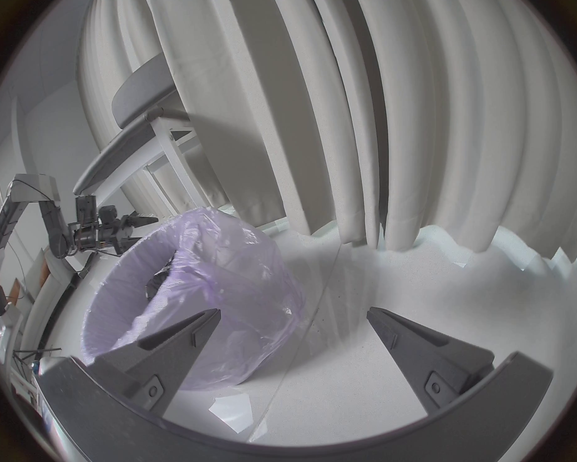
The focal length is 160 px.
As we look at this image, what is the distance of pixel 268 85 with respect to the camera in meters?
0.22

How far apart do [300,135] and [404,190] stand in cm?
21.9

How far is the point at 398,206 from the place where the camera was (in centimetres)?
24.0

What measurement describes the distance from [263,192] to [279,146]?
0.667 ft

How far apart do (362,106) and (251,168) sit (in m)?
0.33

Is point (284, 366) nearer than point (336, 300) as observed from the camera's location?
Yes

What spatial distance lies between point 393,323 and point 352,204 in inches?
10.13

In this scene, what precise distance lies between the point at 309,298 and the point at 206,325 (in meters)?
0.28

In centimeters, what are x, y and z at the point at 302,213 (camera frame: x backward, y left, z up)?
(-39.1, -3.3, 4.2)

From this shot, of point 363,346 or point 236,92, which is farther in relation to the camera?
point 236,92

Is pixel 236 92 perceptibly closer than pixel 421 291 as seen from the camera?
No

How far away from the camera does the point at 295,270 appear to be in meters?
0.39

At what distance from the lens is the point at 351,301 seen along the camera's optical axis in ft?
0.94

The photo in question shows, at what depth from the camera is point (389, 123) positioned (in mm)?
169

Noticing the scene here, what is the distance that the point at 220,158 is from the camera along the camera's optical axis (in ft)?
1.31

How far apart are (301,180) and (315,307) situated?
0.877 ft

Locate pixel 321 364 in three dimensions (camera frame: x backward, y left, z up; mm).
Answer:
(-217, -53, -223)

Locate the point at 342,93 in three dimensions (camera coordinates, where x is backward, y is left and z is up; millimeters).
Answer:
(-176, -74, 192)

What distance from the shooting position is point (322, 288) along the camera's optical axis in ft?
1.08

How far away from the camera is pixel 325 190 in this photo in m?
0.38

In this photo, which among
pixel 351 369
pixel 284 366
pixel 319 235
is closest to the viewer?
pixel 351 369

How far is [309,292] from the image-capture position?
1.088ft

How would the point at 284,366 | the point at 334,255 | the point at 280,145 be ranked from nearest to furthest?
the point at 284,366 < the point at 280,145 < the point at 334,255
